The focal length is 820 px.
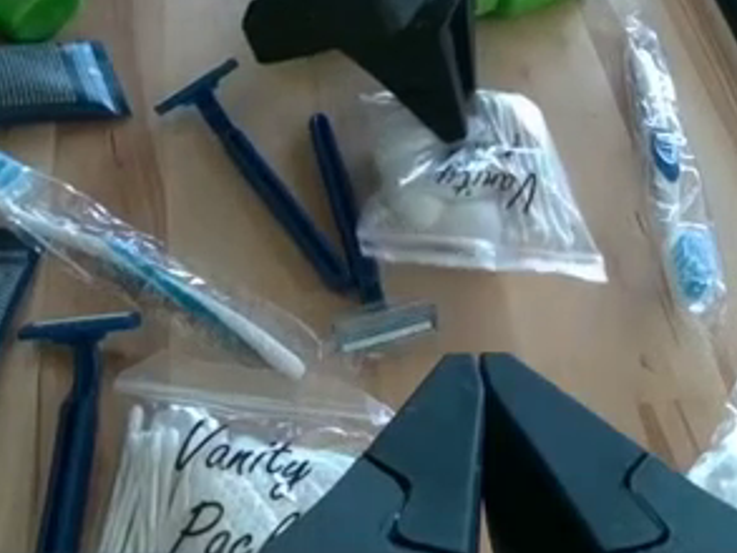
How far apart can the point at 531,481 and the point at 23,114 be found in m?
0.31

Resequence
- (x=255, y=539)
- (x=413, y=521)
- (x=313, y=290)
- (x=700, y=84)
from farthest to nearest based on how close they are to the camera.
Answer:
(x=700, y=84), (x=313, y=290), (x=255, y=539), (x=413, y=521)

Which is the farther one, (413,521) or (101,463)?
(101,463)

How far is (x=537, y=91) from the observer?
402 millimetres

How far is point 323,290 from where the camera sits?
32.4 centimetres

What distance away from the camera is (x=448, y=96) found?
1.078 ft

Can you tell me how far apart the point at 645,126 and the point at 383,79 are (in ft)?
0.48

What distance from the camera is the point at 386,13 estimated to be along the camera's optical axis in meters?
0.25

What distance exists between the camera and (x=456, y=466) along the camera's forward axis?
72mm

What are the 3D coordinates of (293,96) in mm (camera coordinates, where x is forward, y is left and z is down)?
(372, 34, -83)

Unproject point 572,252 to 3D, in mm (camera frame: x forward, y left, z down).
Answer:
(351, -90, -11)

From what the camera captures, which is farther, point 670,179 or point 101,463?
point 670,179

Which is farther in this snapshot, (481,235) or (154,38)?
(154,38)

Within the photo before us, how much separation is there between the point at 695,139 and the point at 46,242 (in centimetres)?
30.9

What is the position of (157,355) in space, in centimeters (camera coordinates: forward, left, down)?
(29.8, 7.5, 2.8)

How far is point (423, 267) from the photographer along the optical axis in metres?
0.34

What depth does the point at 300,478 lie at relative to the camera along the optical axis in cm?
26.3

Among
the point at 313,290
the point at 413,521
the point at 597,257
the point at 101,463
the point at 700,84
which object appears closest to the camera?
the point at 413,521

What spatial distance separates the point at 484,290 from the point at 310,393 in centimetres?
8.8

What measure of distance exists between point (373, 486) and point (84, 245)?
0.866 ft

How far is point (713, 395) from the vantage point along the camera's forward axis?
13.06 inches

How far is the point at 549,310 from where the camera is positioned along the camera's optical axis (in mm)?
339

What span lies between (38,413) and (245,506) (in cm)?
8.2
